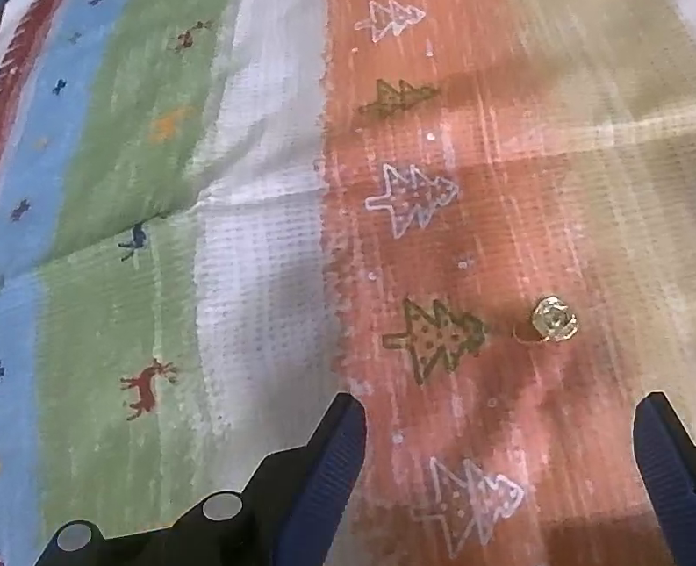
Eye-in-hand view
Q: When you look at this picture and think about how far things are from the camera, which would you say is nearer, the big striped cloth located at (577, 62) or the point at (112, 25)? Use a full sentence.
A: Between the big striped cloth located at (577, 62) and the point at (112, 25), the one that comes first in depth is the big striped cloth located at (577, 62).
Q: Tell me the distance from the viewpoint to the point at (168, 89). Use a full sentence.
A: In camera coordinates, the point at (168, 89) has a depth of 12.9 inches.
Q: Range to the point at (495, 84)? Use a full sentence.
A: From the lens, the point at (495, 84) is about 10.2 inches away.
Q: Distance of the point at (293, 72) from the lens? Use a full sentence.
A: From the viewpoint of this photo, the point at (293, 72) is 11.8 inches away.
Q: What is the depth value of the point at (262, 53)? Use a full sentence.
A: From the lens, the point at (262, 53) is about 12.4 inches away.
Q: Work out how far the point at (168, 89) is from the big striped cloth located at (577, 62). Use a full sentence.
A: The straight-line distance between the point at (168, 89) and the big striped cloth located at (577, 62) is 10.0 inches.
